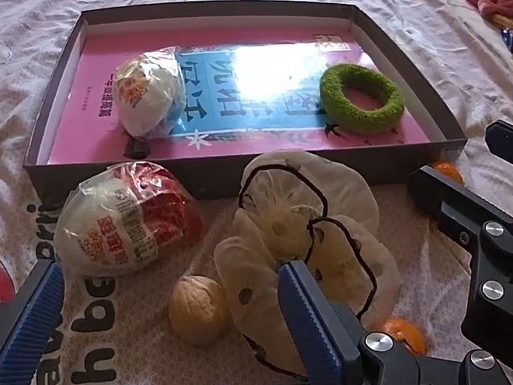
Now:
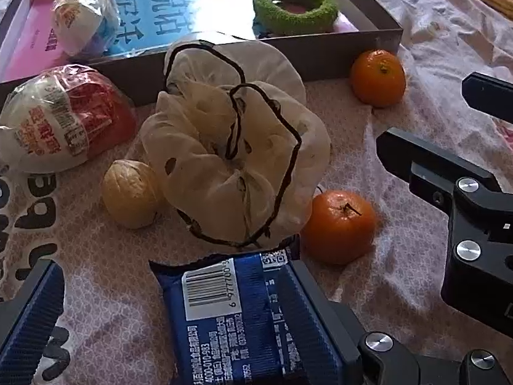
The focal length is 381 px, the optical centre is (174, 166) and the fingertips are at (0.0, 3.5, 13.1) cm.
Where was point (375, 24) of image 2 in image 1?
[442, 130]
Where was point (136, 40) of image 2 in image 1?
[198, 119]
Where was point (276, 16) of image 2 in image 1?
[346, 111]
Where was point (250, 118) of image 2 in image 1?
[325, 248]
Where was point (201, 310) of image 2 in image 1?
out of view
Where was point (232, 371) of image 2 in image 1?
out of view
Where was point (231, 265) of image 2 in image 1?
out of view
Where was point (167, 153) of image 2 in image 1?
[243, 282]
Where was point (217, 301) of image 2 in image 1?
out of view
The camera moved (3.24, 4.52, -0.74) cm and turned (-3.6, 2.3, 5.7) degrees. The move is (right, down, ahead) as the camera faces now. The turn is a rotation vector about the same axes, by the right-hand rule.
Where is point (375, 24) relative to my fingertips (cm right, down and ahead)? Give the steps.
Same point in image 1: (442, 130)
Lens distortion: too large to triangulate
Depth by eye ≈ 25.8 cm
Right of the camera ≈ 16.0 cm
Down from the camera ≈ -11.3 cm
Offset = (right, down, depth) − fingertips = (16.0, -11.3, 25.8) − (0.0, 3.5, 13.1) = (16.0, -14.8, 12.7) cm
Between the fingers? no
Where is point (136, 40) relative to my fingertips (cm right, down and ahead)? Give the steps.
Same point in image 1: (198, 119)
Lens distortion: too large to triangulate
Depth by eye ≈ 28.6 cm
Right of the camera ≈ -3.0 cm
Down from the camera ≈ -9.8 cm
Offset = (right, down, depth) − fingertips = (-3.0, -9.8, 28.6) − (0.0, 3.5, 13.1) = (-3.0, -13.3, 15.5) cm
Between the fingers? no
